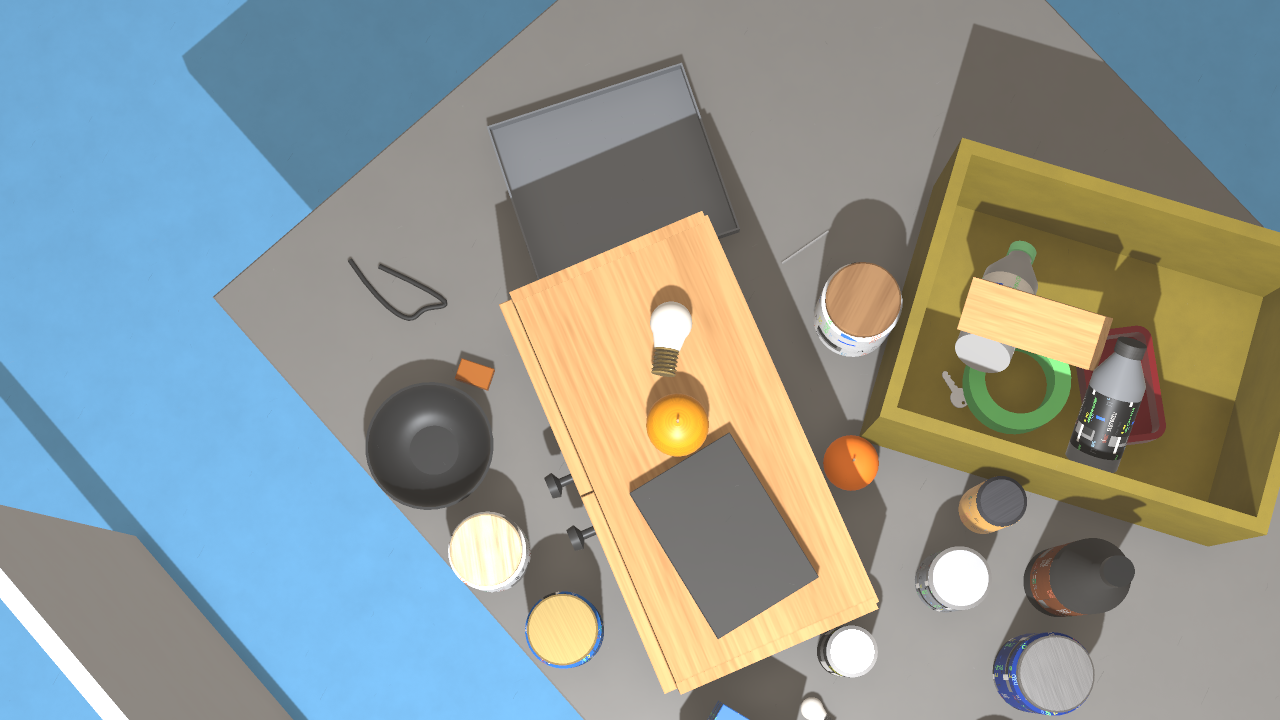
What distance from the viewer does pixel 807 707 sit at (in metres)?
2.217

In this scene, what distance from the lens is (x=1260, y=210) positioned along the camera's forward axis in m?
3.078

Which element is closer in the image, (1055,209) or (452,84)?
(1055,209)

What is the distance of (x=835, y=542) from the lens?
2063mm

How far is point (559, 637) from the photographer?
211.4cm

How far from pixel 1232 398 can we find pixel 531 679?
115.6cm

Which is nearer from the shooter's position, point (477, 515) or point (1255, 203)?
point (477, 515)

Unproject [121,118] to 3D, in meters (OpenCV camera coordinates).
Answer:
(-0.783, -0.365, 3.111)

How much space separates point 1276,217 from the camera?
10.093ft

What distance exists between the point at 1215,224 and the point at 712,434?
1.814 feet

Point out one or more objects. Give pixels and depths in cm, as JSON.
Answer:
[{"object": "jar", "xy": [857, 309], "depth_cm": 216.5}]

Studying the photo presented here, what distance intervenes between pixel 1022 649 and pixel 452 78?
1.406 meters

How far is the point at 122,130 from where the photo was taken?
3109 mm

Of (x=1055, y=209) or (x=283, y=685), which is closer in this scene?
(x=1055, y=209)

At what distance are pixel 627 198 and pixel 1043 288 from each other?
0.476 metres

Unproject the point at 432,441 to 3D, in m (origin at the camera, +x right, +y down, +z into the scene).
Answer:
(-0.230, 0.090, 2.280)

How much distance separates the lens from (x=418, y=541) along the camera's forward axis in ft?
9.898

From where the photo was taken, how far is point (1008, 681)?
7.027ft
